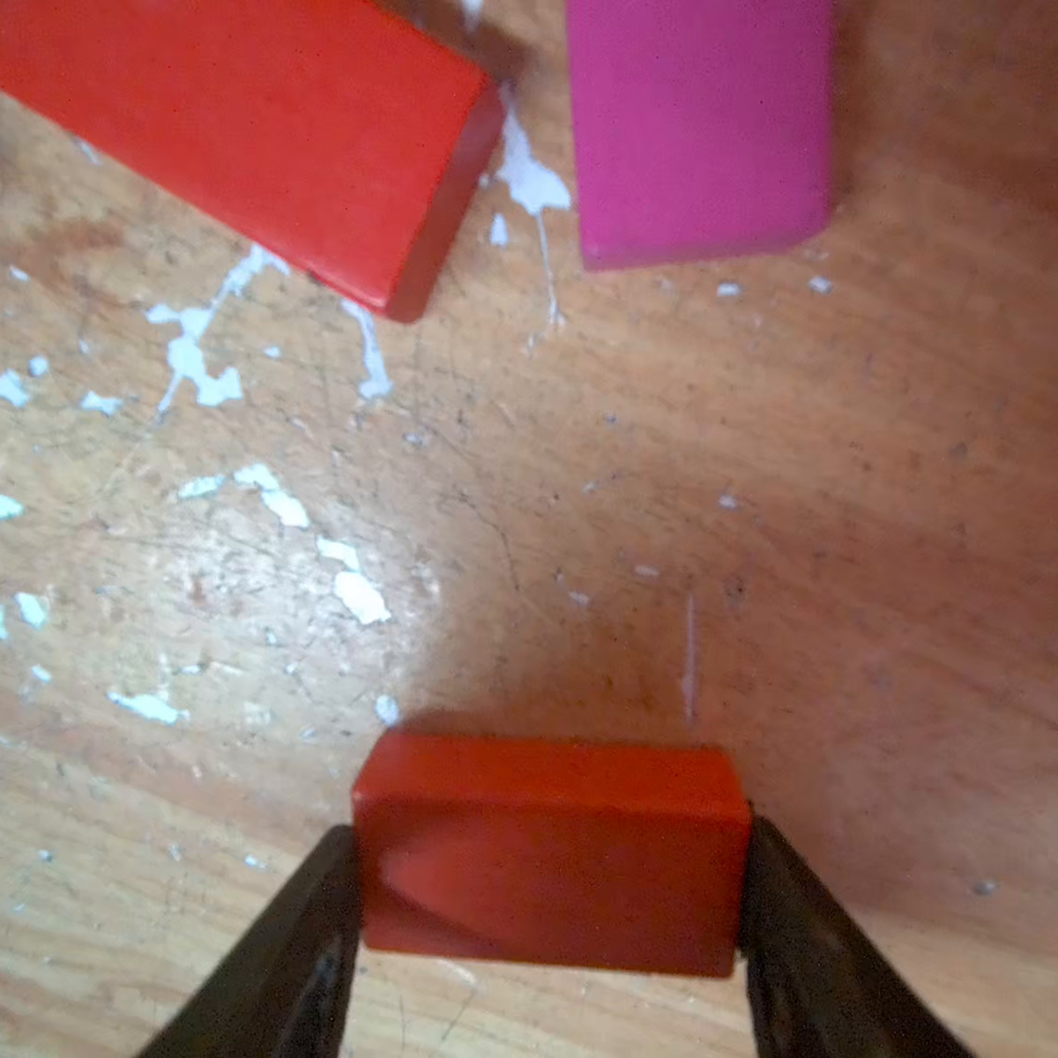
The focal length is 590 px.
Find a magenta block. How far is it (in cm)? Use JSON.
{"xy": [703, 128], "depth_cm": 6.7}
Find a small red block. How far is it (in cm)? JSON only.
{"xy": [549, 851], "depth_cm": 8.7}
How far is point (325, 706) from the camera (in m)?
0.102
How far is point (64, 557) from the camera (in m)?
0.100
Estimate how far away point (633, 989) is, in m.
0.109
